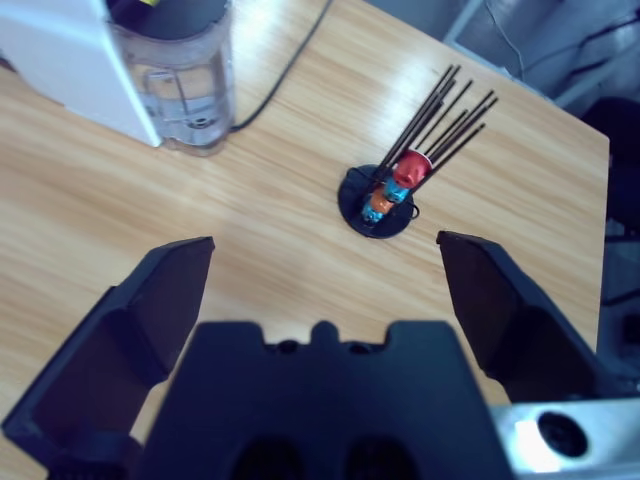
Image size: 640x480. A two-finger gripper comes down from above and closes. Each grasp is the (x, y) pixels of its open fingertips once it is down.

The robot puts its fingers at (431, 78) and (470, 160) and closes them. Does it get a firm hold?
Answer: Yes

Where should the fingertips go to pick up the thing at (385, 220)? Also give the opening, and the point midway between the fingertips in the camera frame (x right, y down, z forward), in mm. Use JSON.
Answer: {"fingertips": [[408, 106], [437, 131]], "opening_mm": 34, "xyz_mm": [85, -119, 262]}

